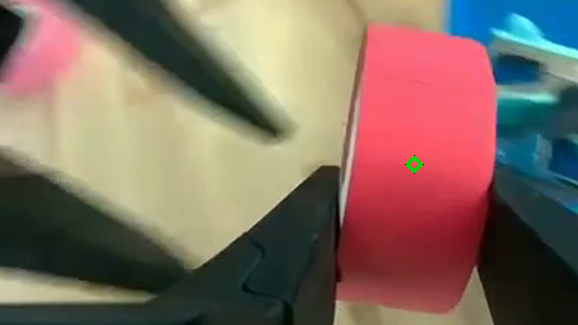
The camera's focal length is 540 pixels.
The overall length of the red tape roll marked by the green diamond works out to 5.4 centimeters.
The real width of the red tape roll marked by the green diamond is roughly 2.5 centimeters.
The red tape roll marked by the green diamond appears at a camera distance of 9.0 centimeters.
